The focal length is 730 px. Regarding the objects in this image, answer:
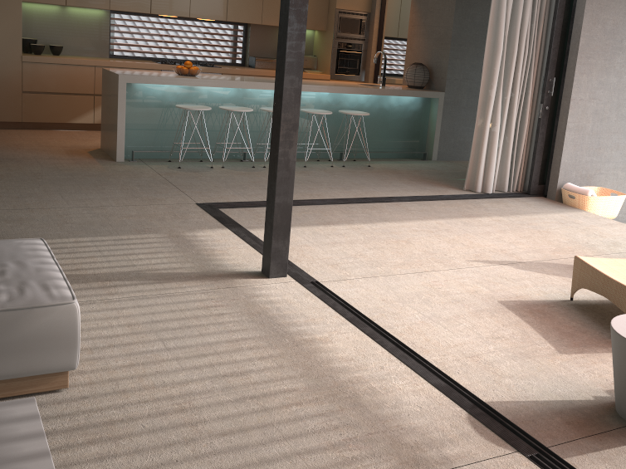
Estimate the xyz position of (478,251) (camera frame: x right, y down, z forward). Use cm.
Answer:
(127, 13, 559)

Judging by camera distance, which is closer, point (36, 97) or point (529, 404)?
point (529, 404)

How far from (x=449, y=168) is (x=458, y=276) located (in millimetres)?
4333

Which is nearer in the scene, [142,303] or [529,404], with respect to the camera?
[529,404]

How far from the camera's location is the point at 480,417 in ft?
10.1

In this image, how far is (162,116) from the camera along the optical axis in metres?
7.96

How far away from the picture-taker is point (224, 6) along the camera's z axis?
32.9 feet

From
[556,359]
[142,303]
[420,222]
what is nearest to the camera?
[556,359]

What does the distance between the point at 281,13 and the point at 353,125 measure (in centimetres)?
488

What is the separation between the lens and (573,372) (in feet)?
11.9

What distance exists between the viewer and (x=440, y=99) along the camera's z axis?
30.6ft

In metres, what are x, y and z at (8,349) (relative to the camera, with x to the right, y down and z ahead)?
(-1.15, 0.43, 2.87)

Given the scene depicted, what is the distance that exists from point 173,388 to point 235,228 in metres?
2.53

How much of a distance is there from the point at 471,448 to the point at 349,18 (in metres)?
8.80

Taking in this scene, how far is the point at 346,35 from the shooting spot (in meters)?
10.7

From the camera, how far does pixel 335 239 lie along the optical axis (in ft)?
18.4

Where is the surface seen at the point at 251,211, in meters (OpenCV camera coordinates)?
(-0.51, -0.20, 6.25)

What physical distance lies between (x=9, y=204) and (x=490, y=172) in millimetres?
4622

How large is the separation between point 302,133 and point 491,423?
6.12 m

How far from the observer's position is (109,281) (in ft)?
14.1

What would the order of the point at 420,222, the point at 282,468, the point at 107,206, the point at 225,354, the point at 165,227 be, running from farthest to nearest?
1. the point at 420,222
2. the point at 107,206
3. the point at 165,227
4. the point at 225,354
5. the point at 282,468

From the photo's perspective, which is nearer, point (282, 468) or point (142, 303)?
point (282, 468)

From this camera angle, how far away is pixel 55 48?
9396mm
